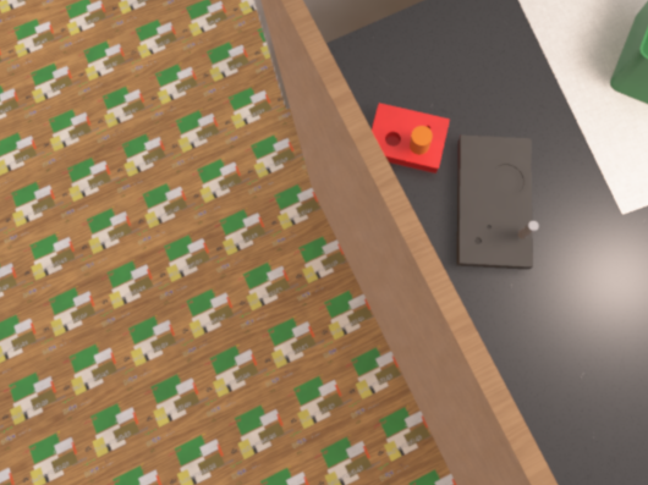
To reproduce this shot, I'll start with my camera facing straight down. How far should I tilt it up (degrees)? 11
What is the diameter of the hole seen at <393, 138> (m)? 0.023
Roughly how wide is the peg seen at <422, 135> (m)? 0.029
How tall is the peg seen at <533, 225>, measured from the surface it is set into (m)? 0.057
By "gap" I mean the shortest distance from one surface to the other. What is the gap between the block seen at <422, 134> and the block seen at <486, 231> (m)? 0.021
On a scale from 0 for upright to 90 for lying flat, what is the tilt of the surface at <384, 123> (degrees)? 90
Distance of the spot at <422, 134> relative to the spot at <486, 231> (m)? 0.162
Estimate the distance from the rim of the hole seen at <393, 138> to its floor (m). 0.020
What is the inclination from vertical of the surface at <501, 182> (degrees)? 90
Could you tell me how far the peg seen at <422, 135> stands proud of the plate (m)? 0.040
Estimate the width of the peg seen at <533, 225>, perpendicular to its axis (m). 0.013
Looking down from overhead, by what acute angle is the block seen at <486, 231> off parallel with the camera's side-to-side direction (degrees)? 86
